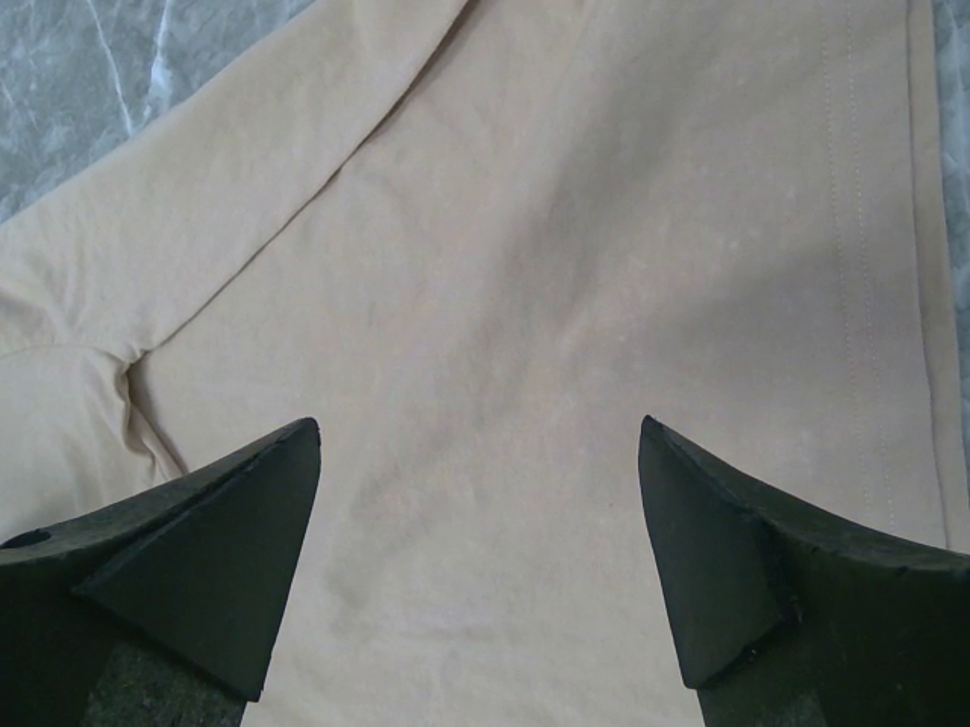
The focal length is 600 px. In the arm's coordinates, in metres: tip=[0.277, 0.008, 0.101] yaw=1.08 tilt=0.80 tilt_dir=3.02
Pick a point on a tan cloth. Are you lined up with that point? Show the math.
Tan cloth: at (628, 211)
Spot straight below the gripper: (568, 375)
Gap right in the image ≈ 0.021 m
Gap up in the image ≈ 0.062 m
Image right, in the arm's axes = (cos(yaw), sin(yaw)) = (cos(1.08), sin(1.08)) = (0.471, 0.882)
Image up, in the arm's axes = (-sin(yaw), cos(yaw)) = (-0.882, 0.471)
Move = gap right * image right + gap up * image up = 0.021 * (0.471, 0.882) + 0.062 * (-0.882, 0.471) = (-0.045, 0.048) m
Target = tip + move = (0.277, 0.008) + (-0.045, 0.048) = (0.232, 0.056) m
Distance to move = sqrt((-0.045)^2 + 0.048^2) = 0.066 m
Lined up (within 0.02 m)? 0.066 >= 0.02, so no
